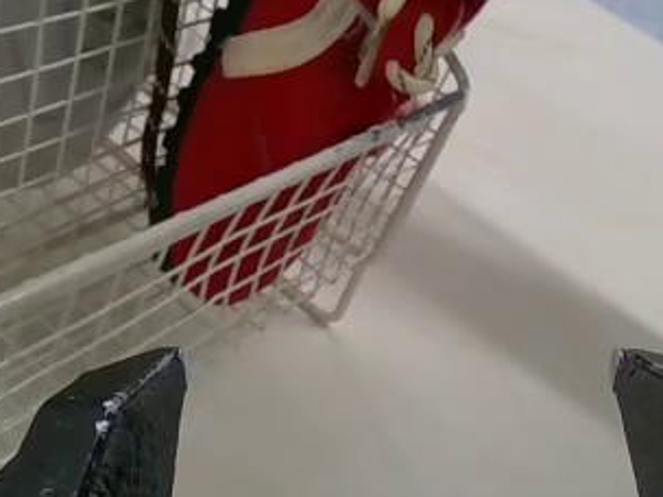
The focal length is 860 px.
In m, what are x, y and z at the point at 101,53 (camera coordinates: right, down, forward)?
(-0.066, -0.056, 0.249)

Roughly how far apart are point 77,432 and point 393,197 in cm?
29.5

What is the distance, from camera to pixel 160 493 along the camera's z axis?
0.279 feet

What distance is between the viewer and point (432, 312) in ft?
1.182

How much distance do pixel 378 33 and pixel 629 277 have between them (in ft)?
0.880

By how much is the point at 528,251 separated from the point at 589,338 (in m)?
0.058

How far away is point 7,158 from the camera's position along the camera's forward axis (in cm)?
26.2

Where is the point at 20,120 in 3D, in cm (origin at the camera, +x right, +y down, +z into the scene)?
(-9.1, -3.7, 25.3)

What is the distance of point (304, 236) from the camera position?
0.282 m

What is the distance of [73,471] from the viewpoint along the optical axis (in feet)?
0.222

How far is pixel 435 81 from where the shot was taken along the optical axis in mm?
240

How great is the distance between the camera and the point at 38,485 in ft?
0.218

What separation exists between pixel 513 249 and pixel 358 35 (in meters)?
0.217

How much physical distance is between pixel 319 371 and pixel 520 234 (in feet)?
0.539

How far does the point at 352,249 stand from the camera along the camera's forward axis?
0.328 meters

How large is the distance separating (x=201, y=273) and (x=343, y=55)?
79 millimetres

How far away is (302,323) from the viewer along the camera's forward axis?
328 mm

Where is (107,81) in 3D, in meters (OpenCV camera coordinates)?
(-0.066, -0.050, 0.258)
